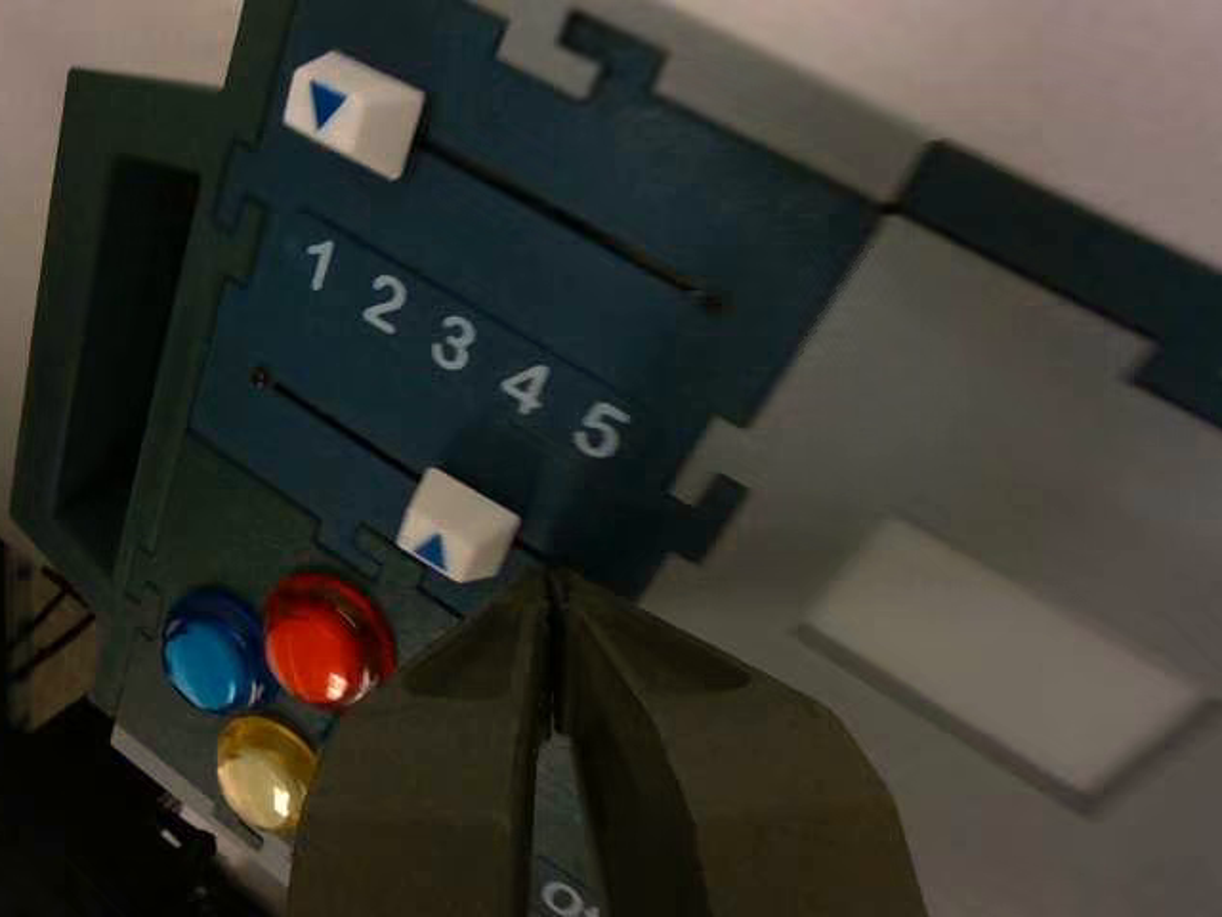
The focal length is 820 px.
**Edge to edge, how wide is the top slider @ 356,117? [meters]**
I'd say 0.020 meters.

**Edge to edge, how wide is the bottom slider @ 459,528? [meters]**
I'd say 0.020 meters.

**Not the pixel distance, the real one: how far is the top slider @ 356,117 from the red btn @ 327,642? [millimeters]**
I get 102 millimeters.

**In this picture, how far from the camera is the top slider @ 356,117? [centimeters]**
12.3 centimeters or so.

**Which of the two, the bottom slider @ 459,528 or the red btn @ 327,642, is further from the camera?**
The red btn is deeper.

